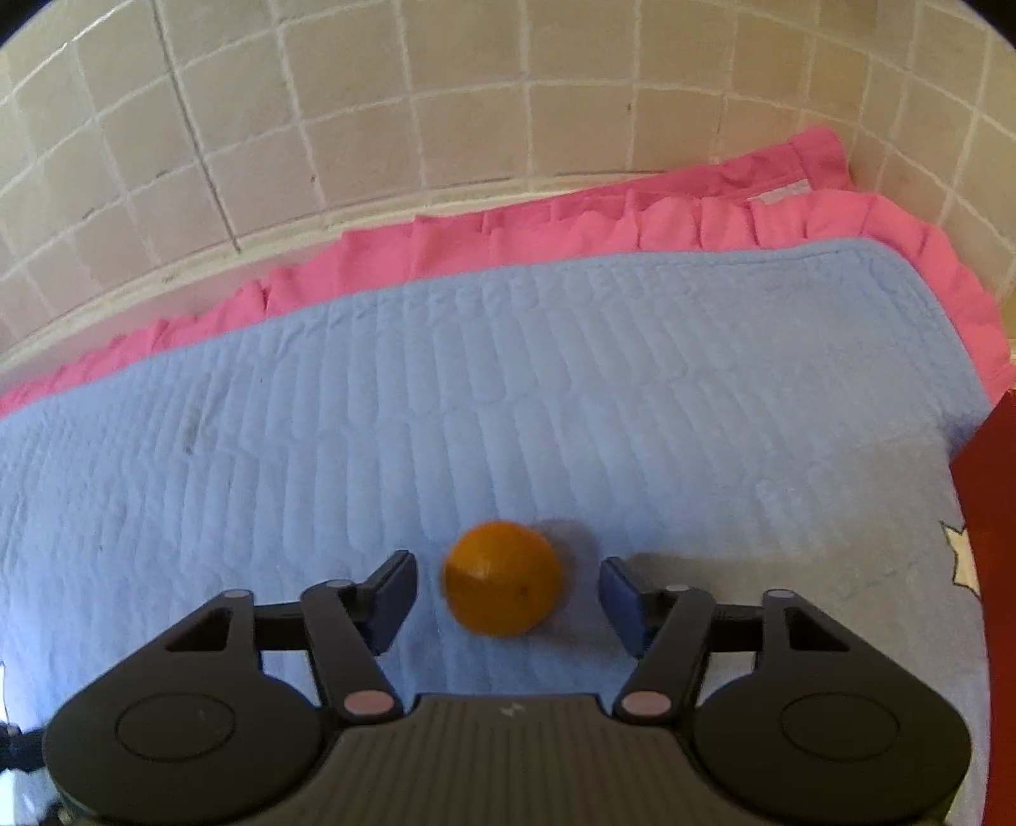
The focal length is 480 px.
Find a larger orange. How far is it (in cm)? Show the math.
Location: (502, 579)
Edge pixels: (448, 608), (556, 549)
Span in pixels = √((556 − 448)² + (608 − 549)²) = 123 px
True span ≈ 4.2 cm
Depth = focal length × true span ÷ span in pixels = 480 × 4.2 ÷ 123 = 16.4 cm
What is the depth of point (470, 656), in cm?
16.0
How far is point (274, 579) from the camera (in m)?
0.178
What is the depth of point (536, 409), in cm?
22.1
